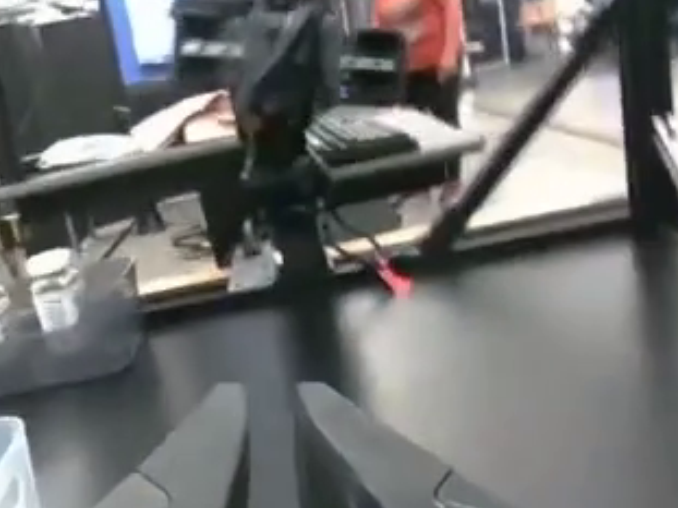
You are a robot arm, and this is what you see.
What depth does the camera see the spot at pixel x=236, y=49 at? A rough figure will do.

22 in

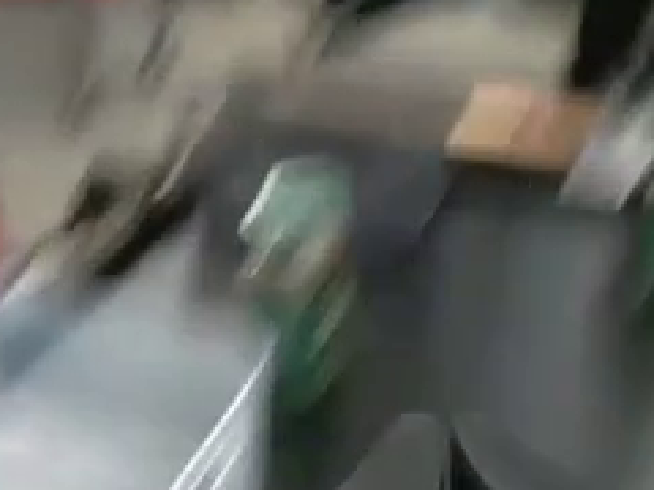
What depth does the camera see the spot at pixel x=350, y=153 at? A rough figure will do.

29 in

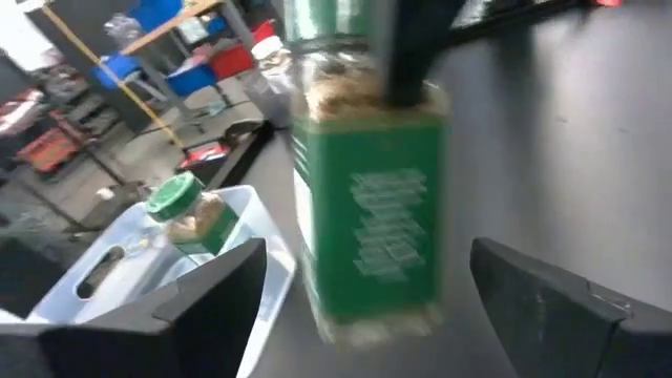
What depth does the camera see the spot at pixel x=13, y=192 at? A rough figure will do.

102 in

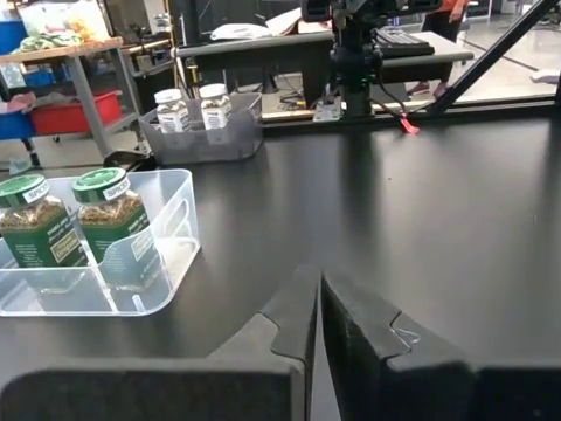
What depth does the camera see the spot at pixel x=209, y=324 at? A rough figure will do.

12 in

